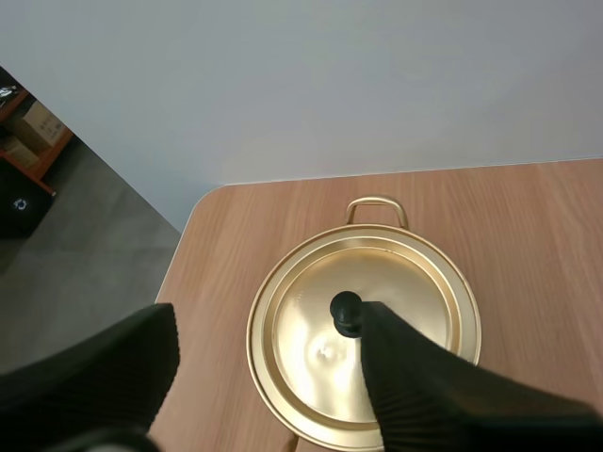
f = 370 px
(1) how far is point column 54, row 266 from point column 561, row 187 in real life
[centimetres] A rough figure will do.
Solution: About 194 centimetres.
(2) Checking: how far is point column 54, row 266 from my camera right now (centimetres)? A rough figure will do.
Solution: About 167 centimetres.
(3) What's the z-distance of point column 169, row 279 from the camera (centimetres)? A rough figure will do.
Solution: About 44 centimetres.
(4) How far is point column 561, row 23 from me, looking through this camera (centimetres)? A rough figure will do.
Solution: About 28 centimetres.
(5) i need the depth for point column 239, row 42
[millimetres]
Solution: About 328 millimetres.
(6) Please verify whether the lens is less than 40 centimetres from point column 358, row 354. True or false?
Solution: True.
